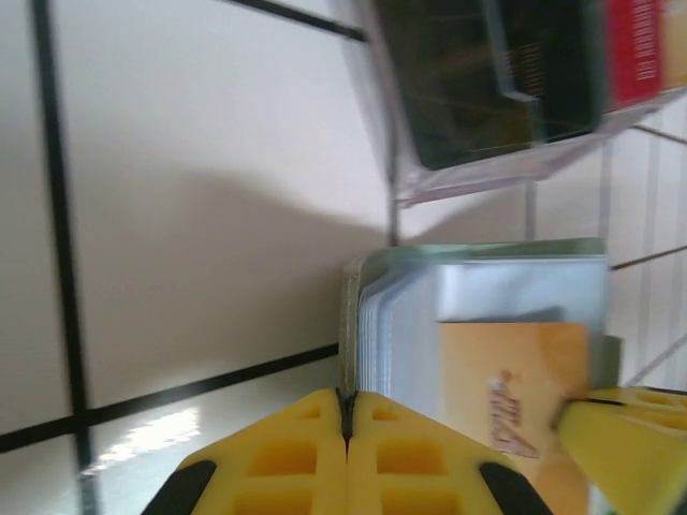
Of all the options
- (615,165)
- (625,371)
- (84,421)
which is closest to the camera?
(84,421)

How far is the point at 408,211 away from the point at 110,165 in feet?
0.322

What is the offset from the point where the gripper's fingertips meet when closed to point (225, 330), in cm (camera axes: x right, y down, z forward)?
(-3.2, -1.5, 2.0)

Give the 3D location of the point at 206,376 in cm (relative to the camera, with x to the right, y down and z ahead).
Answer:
(-3.5, 3.0, 11.1)

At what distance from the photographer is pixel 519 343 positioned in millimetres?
151

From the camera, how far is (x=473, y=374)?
6.10 inches

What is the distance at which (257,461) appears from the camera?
0.069 m

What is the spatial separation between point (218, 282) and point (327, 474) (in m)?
0.064

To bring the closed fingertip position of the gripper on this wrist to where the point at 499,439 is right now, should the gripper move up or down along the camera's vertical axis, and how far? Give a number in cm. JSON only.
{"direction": "down", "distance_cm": 3.2}

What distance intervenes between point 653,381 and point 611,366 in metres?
0.303

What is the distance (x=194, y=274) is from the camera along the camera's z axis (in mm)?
107

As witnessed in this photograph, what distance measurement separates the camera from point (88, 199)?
0.297 feet

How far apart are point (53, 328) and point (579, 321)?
158 millimetres

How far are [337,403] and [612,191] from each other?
28.1 cm

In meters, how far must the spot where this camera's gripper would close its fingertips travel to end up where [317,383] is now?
0.042

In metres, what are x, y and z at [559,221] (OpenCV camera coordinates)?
(0.122, -0.022, 0.236)

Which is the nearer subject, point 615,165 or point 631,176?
point 615,165

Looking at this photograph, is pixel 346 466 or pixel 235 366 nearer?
pixel 346 466

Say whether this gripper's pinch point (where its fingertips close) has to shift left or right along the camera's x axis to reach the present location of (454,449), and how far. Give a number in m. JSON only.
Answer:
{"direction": "right", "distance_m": 0.017}

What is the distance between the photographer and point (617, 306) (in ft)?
1.010

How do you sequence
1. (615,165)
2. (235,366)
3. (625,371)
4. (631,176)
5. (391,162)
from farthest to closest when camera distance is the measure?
(625,371), (631,176), (615,165), (391,162), (235,366)

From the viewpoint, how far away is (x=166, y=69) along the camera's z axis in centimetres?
9.8

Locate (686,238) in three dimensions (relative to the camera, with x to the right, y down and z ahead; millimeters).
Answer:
(346, -21, 421)

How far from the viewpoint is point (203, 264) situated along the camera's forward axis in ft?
0.353

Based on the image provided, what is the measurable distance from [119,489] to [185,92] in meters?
0.096

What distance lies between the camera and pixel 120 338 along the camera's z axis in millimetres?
97

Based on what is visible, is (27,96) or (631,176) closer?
(27,96)
